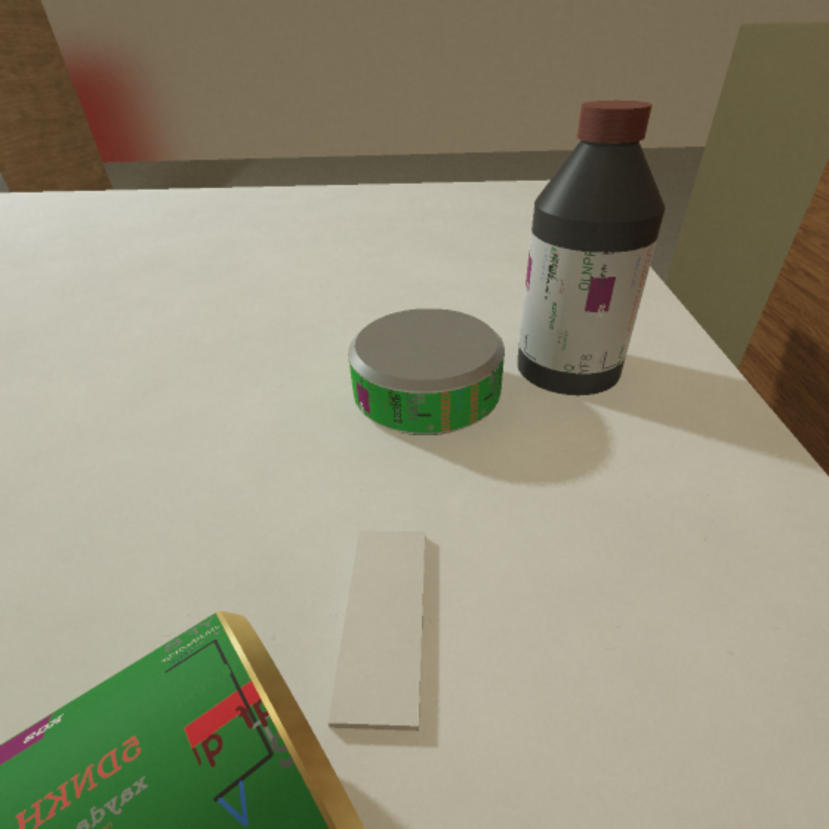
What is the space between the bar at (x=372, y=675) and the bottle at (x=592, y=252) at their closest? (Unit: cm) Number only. 13
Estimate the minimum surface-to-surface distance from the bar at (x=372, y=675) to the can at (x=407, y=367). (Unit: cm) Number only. 6
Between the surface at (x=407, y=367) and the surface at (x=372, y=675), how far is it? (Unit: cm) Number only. 14
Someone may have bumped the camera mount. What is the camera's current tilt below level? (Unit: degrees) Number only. 38
